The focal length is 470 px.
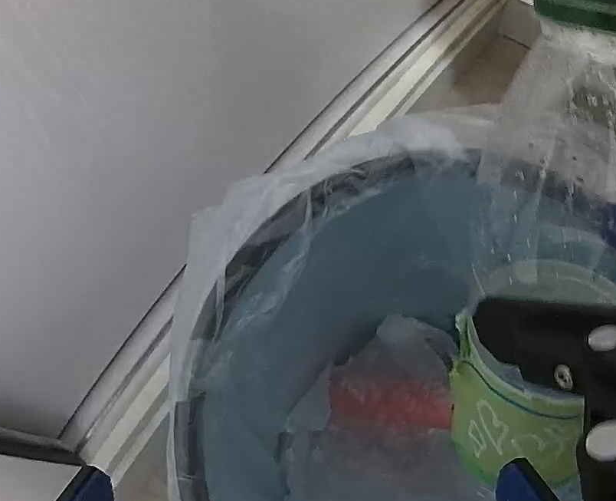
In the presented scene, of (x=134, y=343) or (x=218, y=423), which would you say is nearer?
(x=218, y=423)

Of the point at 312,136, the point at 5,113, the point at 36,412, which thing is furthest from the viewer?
the point at 312,136

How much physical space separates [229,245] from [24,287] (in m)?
0.192

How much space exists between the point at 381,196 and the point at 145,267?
0.817ft

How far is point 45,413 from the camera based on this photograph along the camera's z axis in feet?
1.142

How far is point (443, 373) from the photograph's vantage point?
0.257 metres

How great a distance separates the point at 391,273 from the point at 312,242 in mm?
65

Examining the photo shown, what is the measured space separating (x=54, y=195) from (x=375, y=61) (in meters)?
0.386

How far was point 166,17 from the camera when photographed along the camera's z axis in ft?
0.903

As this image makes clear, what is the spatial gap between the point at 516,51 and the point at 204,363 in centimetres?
69.0

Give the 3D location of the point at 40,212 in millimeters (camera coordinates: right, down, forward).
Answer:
(-171, -31, 272)

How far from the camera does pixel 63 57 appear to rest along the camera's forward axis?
232mm

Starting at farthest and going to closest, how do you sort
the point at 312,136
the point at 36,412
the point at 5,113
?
the point at 312,136 → the point at 36,412 → the point at 5,113

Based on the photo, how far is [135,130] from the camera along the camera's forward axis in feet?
1.005

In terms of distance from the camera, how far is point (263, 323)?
193mm

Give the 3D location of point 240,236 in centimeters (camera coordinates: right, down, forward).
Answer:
(-2.6, -0.6, 18.4)

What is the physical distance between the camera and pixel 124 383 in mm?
376

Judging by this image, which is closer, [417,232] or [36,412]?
[417,232]

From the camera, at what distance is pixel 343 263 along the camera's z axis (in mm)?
225

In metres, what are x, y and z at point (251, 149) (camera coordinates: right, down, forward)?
(-0.051, -0.093, 0.426)

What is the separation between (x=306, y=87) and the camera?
44.5 centimetres

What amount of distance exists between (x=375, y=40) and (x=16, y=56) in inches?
15.26

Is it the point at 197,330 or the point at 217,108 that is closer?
the point at 197,330
